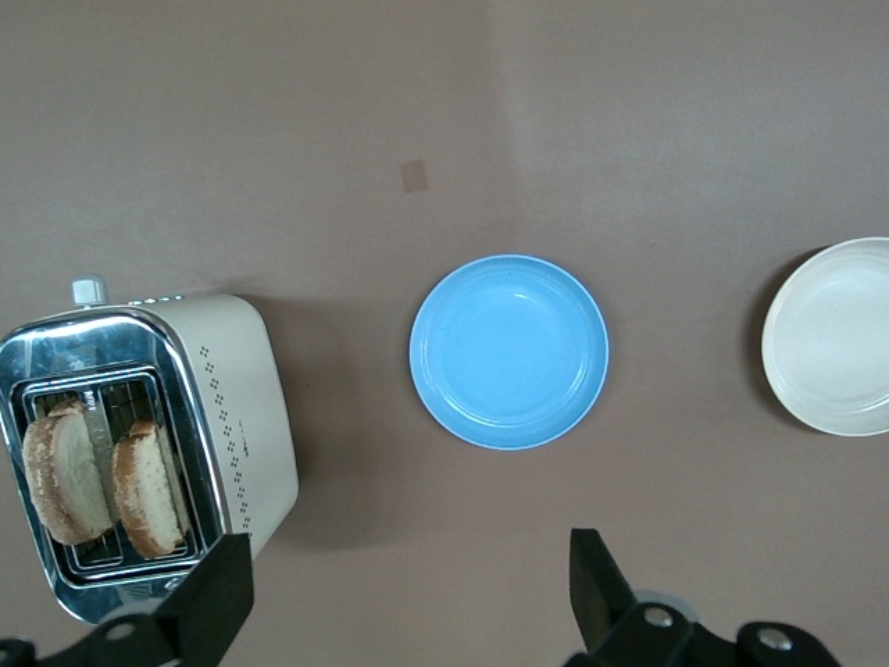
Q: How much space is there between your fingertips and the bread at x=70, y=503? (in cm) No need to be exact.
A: It measures 33 centimeters.
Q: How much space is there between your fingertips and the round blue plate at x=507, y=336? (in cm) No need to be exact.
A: It measures 40 centimeters.
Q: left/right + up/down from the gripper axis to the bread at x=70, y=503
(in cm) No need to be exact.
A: You'd move 25 centimeters to the left and 7 centimeters down.
